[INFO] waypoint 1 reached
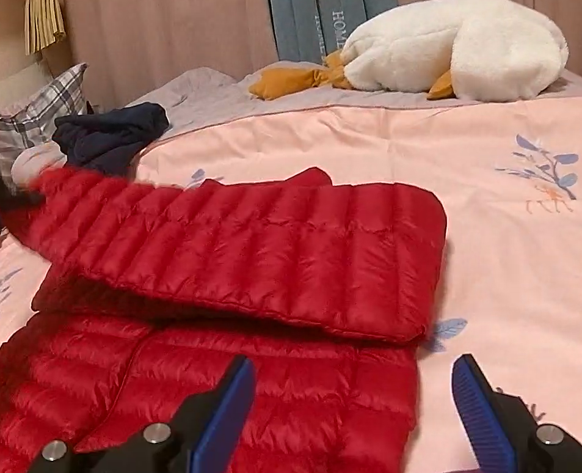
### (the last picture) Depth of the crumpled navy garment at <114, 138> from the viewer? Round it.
76 centimetres

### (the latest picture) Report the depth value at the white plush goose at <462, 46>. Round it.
57 centimetres

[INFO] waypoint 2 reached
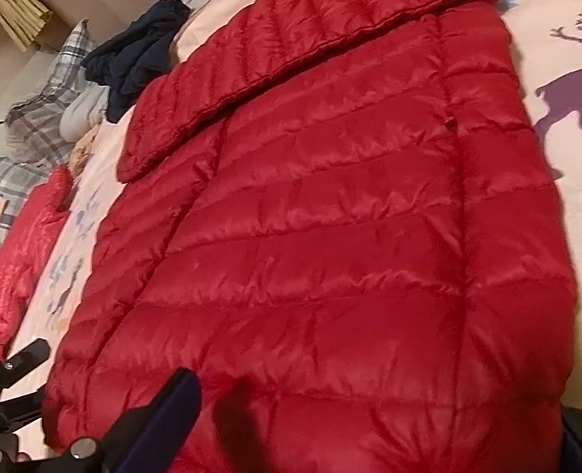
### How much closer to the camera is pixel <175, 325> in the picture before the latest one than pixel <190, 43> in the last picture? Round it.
44 centimetres

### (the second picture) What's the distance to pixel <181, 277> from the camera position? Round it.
18 centimetres

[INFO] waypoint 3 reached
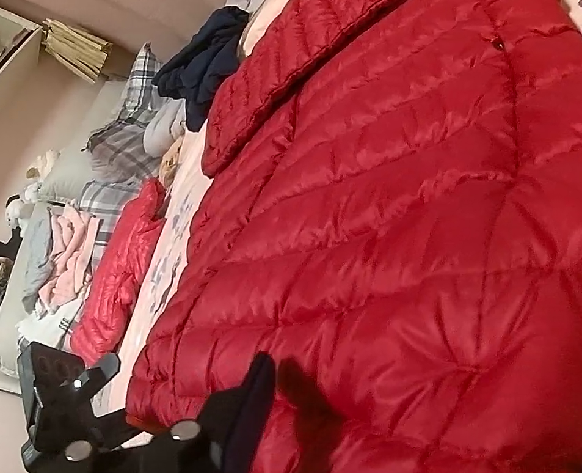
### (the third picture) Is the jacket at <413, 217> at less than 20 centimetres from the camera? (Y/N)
Y

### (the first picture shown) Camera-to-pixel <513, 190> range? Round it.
39 centimetres

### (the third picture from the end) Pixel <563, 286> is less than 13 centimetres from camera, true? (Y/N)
N

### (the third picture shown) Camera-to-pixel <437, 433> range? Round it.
7 centimetres

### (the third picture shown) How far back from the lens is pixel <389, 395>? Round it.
8 centimetres

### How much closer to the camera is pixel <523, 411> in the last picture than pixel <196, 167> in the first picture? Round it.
68 centimetres

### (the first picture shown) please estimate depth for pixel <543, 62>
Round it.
53 centimetres

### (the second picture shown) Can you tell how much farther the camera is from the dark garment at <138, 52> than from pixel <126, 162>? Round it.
36 centimetres

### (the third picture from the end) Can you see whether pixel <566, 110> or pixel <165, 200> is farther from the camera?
pixel <566, 110>

